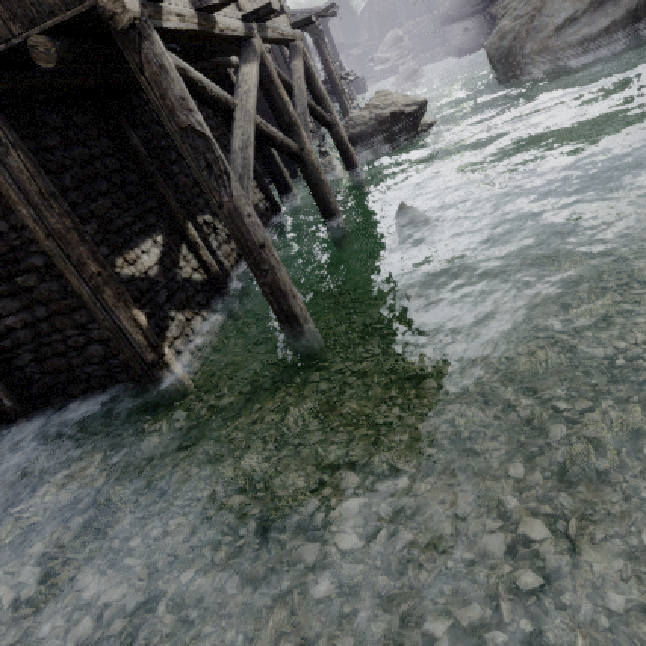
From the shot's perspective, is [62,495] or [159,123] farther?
[159,123]

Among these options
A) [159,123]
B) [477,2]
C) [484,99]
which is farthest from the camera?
[477,2]

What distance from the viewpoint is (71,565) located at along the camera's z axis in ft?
17.3

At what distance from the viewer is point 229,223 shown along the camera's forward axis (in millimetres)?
6617

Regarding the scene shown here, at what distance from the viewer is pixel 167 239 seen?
889cm

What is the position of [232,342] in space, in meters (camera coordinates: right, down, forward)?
(-1.56, 0.38, 8.92)

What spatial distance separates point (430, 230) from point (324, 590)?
751cm

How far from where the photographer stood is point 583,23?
58.9 ft

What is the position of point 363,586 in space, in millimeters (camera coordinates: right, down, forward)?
(331, 2089, 3686)

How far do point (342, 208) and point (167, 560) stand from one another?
11302mm

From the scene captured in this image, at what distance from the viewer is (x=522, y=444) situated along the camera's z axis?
167 inches

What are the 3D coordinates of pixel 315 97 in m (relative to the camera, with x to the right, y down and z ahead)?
(-0.11, -6.39, 14.47)

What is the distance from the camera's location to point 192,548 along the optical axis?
15.8 ft

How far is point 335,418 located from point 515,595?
9.80 feet

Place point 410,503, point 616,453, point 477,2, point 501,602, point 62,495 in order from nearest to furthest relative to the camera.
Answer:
point 501,602 < point 616,453 < point 410,503 < point 62,495 < point 477,2

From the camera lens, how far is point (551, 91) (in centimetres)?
1723

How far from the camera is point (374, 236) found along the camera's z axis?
443 inches

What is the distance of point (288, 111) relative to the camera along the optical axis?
10370 millimetres

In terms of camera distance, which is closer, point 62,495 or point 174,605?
point 174,605

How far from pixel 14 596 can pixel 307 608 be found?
3355mm

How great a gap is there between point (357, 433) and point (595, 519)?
2.63 meters

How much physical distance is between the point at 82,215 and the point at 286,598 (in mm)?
5870

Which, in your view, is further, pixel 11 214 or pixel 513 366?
pixel 11 214
